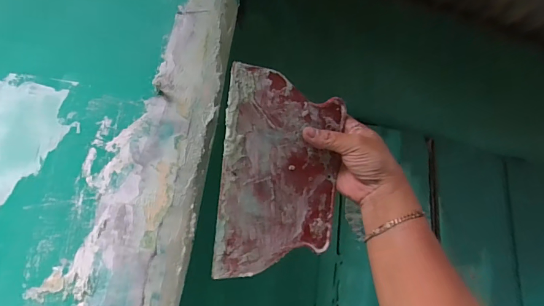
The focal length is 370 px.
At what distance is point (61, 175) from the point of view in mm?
359

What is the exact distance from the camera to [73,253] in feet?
1.104

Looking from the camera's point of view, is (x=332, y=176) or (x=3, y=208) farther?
(x=332, y=176)

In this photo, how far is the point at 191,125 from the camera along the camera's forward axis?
0.404 m

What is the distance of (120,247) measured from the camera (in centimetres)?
34.4

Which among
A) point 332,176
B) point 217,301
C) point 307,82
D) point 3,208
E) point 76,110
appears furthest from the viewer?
point 307,82

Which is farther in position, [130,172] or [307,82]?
[307,82]

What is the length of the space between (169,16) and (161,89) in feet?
0.341

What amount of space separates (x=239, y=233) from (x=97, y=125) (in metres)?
0.185

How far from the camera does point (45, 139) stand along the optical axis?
1.210ft

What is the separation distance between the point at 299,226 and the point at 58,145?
0.266m

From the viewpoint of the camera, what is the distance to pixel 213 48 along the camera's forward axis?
1.466ft

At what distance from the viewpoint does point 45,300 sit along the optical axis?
1.045 ft

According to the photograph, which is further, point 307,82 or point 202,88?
point 307,82

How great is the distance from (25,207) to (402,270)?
13.92 inches

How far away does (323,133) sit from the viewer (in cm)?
40.6

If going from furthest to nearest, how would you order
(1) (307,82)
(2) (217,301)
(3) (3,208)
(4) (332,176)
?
1. (1) (307,82)
2. (2) (217,301)
3. (4) (332,176)
4. (3) (3,208)

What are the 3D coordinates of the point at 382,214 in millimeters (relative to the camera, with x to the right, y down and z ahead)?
(116, 64, 387)

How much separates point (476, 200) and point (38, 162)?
98.9 cm

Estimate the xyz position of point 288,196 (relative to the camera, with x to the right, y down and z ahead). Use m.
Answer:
(0.019, 0.048, 0.408)

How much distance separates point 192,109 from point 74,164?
0.428ft

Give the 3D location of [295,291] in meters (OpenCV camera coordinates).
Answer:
(0.039, 0.235, 0.629)

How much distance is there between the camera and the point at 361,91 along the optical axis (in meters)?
0.819
